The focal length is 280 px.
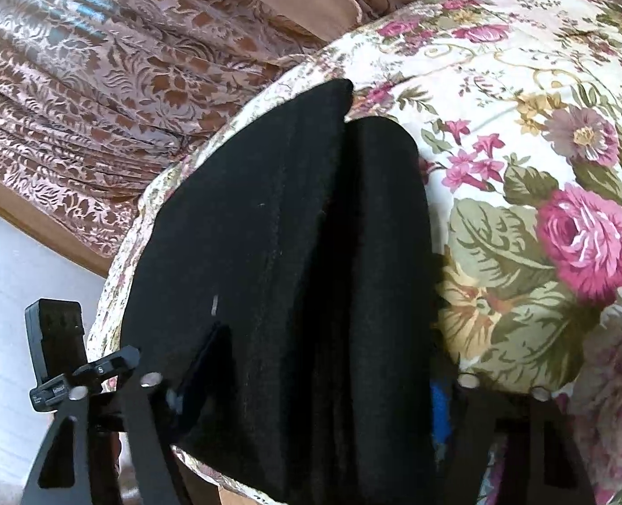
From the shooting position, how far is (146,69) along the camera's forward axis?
0.392 m

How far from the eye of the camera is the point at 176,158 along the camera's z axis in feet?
2.124

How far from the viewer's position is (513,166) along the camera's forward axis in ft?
0.352

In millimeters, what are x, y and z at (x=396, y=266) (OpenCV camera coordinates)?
(29, 5, 90)

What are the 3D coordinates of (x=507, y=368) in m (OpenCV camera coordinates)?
(0.068, 0.040, 0.070)

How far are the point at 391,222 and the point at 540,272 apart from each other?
6.4 centimetres

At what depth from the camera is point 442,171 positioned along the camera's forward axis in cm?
13.6

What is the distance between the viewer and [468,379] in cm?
6.9

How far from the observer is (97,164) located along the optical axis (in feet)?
1.980

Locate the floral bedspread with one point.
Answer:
[554, 158]

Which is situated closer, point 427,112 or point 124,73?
point 427,112

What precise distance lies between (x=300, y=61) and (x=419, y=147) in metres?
0.404

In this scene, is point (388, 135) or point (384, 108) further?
point (384, 108)

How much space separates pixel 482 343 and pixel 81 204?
3.620ft

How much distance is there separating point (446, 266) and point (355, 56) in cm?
30.8

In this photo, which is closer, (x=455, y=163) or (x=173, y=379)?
(x=173, y=379)

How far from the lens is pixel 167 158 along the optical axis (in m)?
0.639

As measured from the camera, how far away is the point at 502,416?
0.170 ft
